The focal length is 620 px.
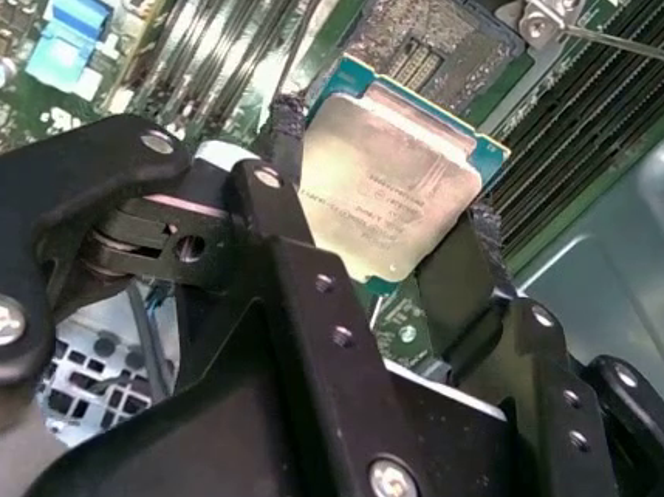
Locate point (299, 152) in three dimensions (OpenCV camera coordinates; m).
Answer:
(-0.007, -0.020, 0.128)

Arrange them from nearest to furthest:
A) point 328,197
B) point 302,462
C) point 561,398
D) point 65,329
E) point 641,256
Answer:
1. point 302,462
2. point 561,398
3. point 328,197
4. point 641,256
5. point 65,329

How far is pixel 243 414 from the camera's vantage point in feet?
0.227

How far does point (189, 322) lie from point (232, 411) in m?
0.039

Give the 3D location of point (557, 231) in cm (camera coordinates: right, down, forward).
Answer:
(8.9, -0.7, 24.4)

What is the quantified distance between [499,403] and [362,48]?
13.6cm

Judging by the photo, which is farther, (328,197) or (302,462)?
(328,197)

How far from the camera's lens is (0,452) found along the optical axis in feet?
0.200

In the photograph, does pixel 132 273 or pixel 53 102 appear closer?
pixel 132 273

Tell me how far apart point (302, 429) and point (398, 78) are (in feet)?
0.532

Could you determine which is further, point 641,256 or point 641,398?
point 641,256

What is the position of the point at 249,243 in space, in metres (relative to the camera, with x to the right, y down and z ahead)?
(-0.013, -0.001, 0.095)

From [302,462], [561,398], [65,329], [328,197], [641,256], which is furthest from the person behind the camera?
[65,329]

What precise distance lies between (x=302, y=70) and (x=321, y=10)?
21 millimetres

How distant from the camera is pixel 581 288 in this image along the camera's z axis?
0.736 ft

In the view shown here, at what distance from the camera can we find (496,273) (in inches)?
5.27

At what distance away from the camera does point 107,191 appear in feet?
0.289

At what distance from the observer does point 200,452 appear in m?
0.063

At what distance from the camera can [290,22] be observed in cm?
19.8

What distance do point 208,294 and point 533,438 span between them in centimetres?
5.9

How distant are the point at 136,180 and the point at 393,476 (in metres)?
0.058

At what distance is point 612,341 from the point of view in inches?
7.88

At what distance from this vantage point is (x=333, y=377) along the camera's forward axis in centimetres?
7.1
